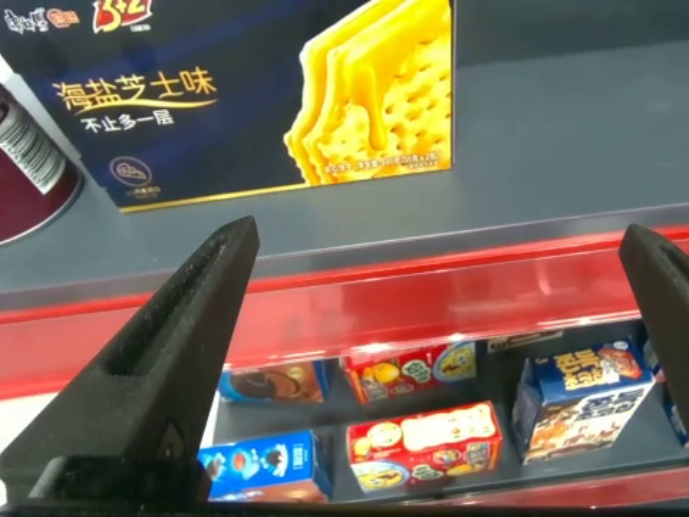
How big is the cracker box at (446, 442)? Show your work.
Actual size ≈ 14.3 cm
Opposite edges: (351, 460), (499, 433)
Size in pixels = √((499 − 351)² + (460 − 433)²) = 150 px
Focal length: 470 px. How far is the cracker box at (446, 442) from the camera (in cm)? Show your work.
Depth = focal length × actual size ÷ size in pixels = 470 × 14.3 ÷ 150 = 44.8 cm
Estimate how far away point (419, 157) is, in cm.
21.2
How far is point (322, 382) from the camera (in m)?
0.54
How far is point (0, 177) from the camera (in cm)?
19.4
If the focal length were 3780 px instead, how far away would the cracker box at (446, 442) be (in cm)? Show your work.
Depth = focal length × actual size ÷ size in pixels = 3780 × 14.3 ÷ 150 = 360.4 cm
